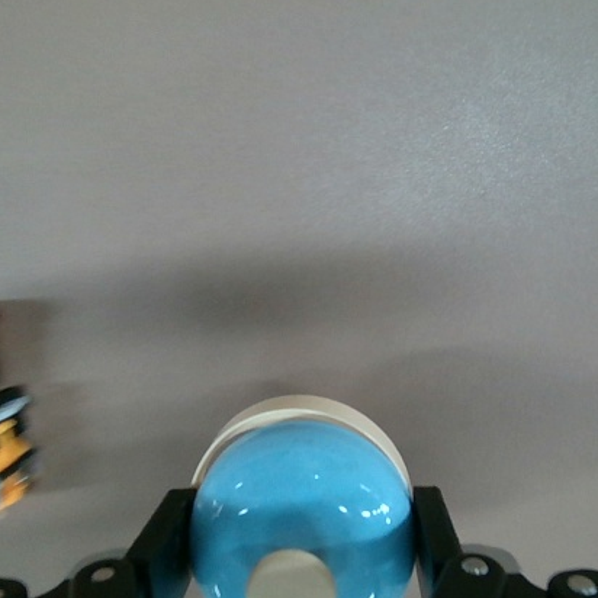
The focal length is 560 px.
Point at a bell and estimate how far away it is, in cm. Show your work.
Pixel: (301, 530)
Edges: (192, 523), (412, 523)
Apparent span = 412 − 192 = 220 px
Real span ≈ 5.3 cm
Distance from the camera = focal length × real span / apparent span = 560 × 5.3 / 220 = 13.5 cm
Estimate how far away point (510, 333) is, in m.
0.208
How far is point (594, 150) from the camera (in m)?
0.196
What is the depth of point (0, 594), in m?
0.103
